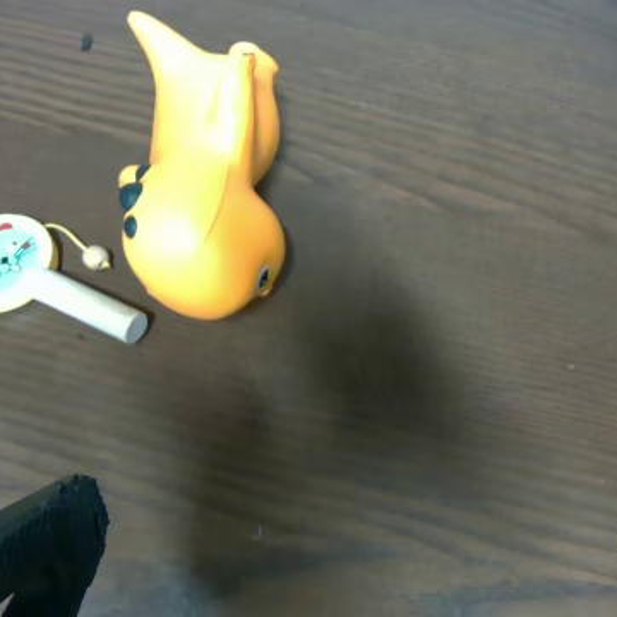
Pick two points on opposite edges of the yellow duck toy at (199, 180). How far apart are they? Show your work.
True size ≈ 12.3 cm
Opposite edges: (194, 46), (205, 318)
Apparent size = √((205 - 194)² + (318 - 46)²) = 272 px
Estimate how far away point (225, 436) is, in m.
0.24
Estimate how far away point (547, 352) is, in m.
0.28
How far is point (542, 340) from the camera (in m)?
0.28
